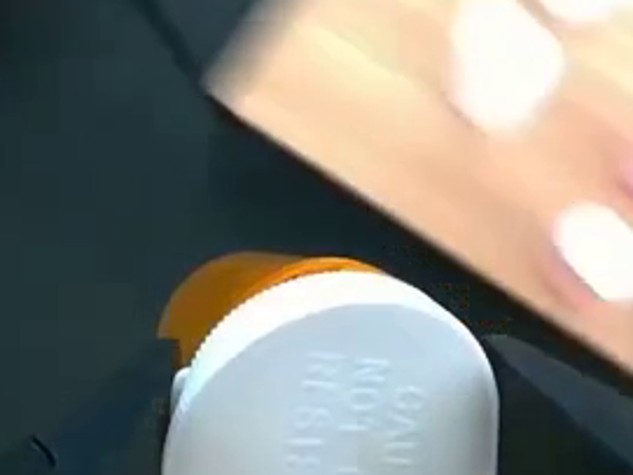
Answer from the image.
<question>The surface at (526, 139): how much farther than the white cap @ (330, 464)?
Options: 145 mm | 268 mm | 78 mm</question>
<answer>268 mm</answer>
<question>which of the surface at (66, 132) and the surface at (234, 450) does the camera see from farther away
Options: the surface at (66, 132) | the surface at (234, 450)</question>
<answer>the surface at (66, 132)</answer>
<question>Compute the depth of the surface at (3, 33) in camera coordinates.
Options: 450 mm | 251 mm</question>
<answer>450 mm</answer>
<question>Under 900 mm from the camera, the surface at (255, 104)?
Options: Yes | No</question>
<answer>Yes</answer>
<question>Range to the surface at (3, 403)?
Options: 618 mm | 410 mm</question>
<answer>410 mm</answer>
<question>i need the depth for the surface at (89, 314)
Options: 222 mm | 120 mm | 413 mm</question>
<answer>413 mm</answer>
